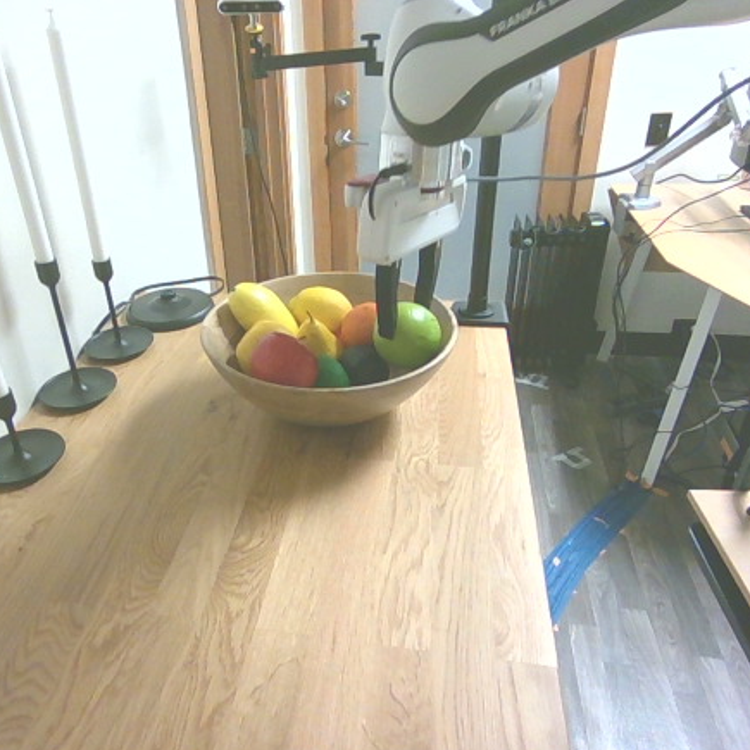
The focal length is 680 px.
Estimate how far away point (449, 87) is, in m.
0.55
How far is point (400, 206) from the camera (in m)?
0.69
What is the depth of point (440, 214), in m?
0.78
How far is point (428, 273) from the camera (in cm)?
82.0
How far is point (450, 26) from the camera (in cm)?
54.7
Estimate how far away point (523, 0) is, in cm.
50.5
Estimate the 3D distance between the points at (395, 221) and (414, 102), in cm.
14.0
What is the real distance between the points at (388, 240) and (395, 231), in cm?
1.6
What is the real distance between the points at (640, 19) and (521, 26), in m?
0.08
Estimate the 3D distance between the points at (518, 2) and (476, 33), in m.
0.04
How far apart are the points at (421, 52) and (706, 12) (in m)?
0.20
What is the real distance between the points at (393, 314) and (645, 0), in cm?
37.7
